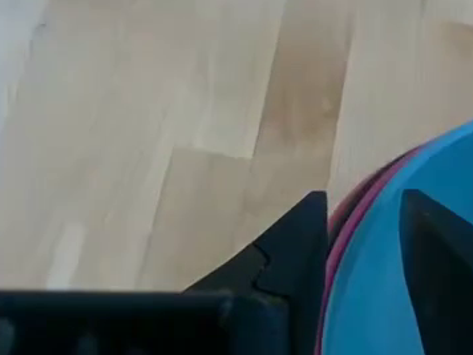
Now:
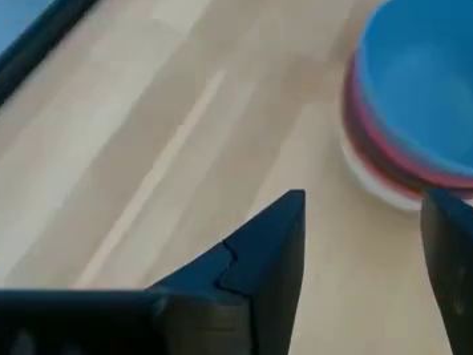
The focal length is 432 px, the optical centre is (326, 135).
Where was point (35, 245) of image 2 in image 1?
out of view
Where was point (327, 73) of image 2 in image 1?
[248, 167]
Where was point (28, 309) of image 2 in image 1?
on the gripper
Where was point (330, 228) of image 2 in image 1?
out of view
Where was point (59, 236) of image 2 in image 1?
out of view
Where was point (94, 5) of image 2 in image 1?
out of view
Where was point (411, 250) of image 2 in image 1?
out of view
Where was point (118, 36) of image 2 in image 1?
out of view
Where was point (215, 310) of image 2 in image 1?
on the gripper
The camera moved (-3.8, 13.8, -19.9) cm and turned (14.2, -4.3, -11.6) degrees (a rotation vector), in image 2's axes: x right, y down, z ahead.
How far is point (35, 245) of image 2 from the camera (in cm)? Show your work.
Same point in image 1: out of view, so can't triangulate
Estimated depth ≈ 33.4 cm
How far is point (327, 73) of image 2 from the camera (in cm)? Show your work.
Same point in image 1: (248, 167)
Lens distortion: small
With the camera's turn undone = (248, 167) rotated by (-14.2, 4.3, 11.6) degrees = (262, 263)
Disparity in y = 263 − 73 = 190 px
Pixels from centre = 263 − 135 = 128 px
Depth = (focal length × move down − pixels from centre × move ahead) / disparity = (432 × 13.8 − 128 × (-19.9)) / 190 = (5961.6 − (-2547.2)) / 190 = 8508.8 / 190 = 44.8 cm
